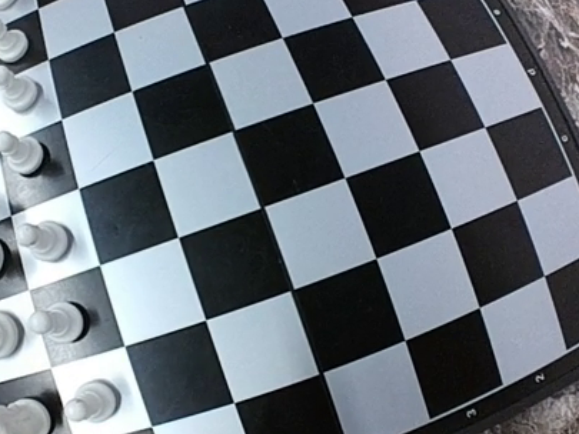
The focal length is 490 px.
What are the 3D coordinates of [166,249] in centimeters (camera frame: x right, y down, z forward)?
(-4.4, 1.2, 17.3)

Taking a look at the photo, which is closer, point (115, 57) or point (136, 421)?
point (136, 421)

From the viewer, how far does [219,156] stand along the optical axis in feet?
0.59

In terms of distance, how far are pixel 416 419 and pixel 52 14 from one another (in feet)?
0.74

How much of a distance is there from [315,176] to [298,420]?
0.09 metres

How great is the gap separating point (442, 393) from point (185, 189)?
0.399 ft

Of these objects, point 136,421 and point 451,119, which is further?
point 451,119

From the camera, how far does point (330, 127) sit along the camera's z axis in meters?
0.18

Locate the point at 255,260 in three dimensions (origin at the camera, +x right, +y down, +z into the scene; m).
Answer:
(-0.012, 0.015, 0.173)

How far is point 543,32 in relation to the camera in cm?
21.6

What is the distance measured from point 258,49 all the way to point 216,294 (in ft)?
0.32

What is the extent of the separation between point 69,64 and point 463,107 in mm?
165

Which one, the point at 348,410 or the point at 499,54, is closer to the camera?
the point at 348,410

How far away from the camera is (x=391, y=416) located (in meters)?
0.17

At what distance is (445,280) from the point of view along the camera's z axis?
175 mm

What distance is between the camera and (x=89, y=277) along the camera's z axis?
169 mm

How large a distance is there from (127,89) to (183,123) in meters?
0.03

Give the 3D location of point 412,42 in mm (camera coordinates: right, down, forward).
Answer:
(53, -72, 192)

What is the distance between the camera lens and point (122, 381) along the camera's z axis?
6.42 inches

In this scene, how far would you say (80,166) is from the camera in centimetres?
17.7

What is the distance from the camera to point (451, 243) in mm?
177
